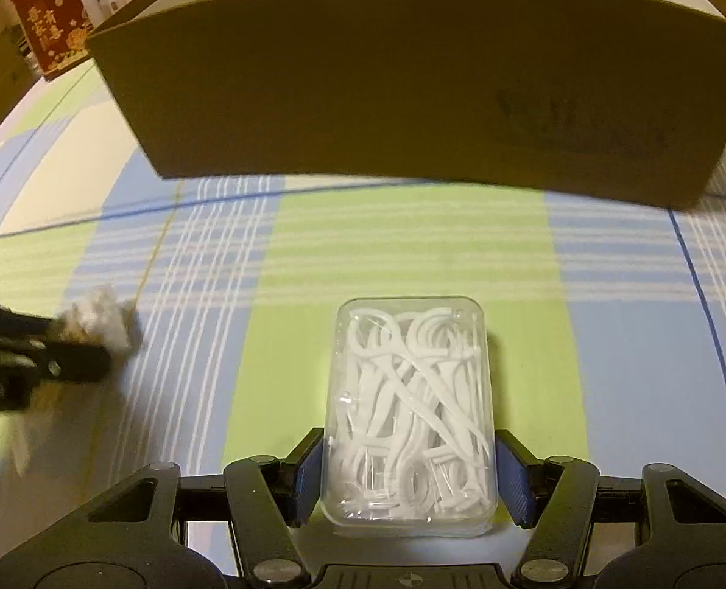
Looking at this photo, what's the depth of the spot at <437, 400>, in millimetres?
132 mm.

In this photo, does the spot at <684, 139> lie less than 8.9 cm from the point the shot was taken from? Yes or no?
No.

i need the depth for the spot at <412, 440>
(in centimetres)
12.6 cm.

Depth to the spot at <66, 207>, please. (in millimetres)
303 mm.

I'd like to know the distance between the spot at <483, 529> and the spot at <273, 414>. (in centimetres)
10.2 cm.

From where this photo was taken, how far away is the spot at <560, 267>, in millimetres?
203 mm.

